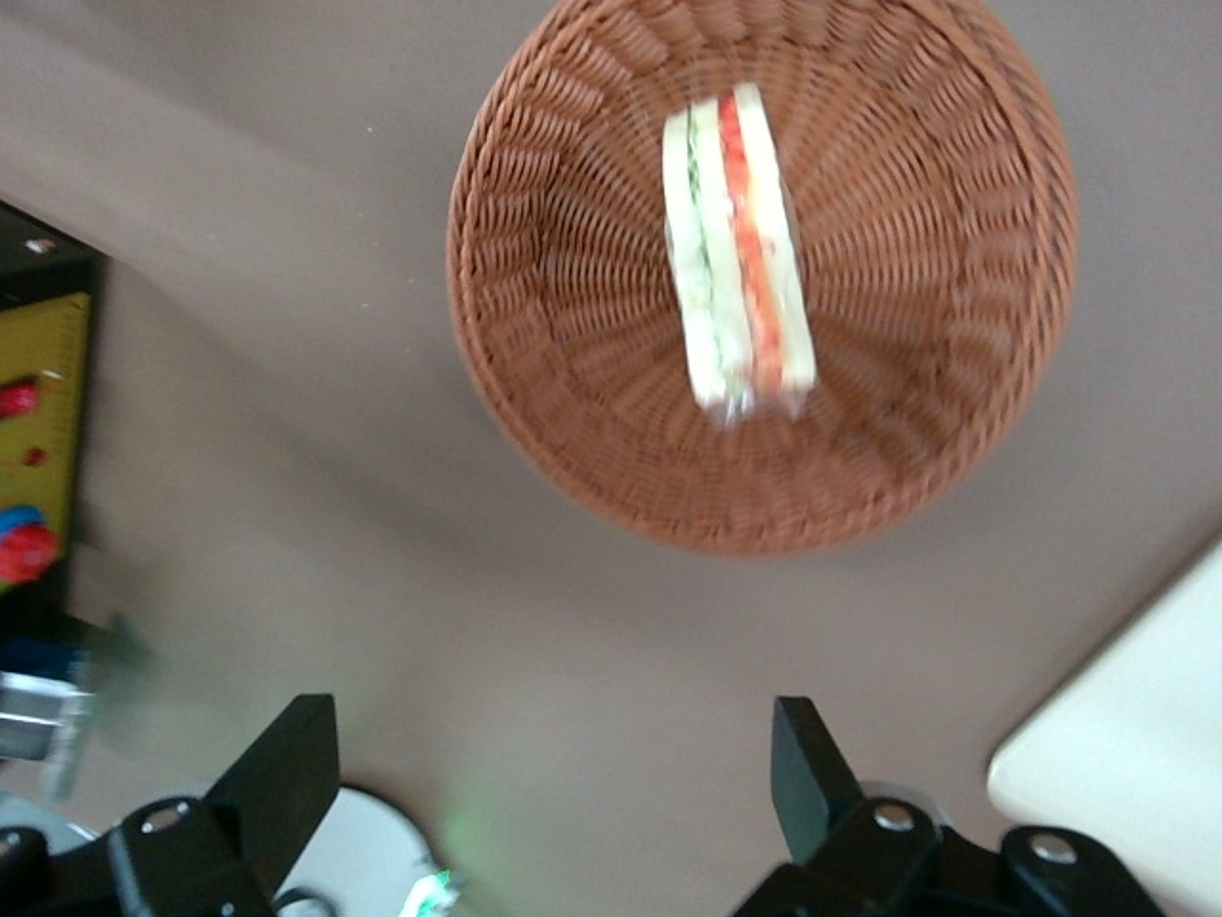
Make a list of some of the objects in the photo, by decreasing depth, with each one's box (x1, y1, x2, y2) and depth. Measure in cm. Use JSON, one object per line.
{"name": "white board", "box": [989, 544, 1222, 915], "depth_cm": 48.5}
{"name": "yellow black control box", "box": [0, 204, 101, 613], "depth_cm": 44.1}
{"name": "brown wicker basket", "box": [449, 0, 1077, 554], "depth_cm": 35.5}
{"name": "wrapped sandwich", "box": [663, 84, 817, 426], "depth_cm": 29.8}

